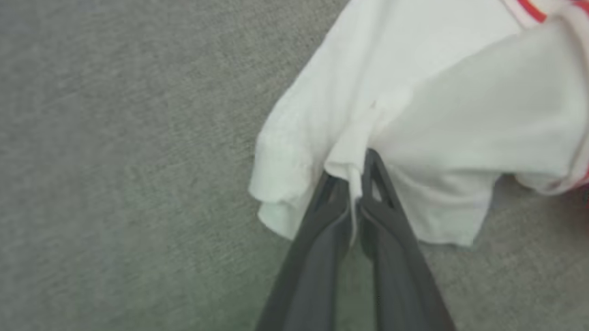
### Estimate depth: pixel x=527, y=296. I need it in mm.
91 millimeters from the camera.

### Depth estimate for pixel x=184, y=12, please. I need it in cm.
It's about 11.8 centimeters away.

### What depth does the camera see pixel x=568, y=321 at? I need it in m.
0.089 meters.

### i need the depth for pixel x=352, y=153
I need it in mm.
I'd say 91 millimeters.

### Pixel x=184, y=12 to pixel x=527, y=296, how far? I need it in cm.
Approximately 14.3 centimeters.

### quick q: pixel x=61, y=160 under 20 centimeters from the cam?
yep

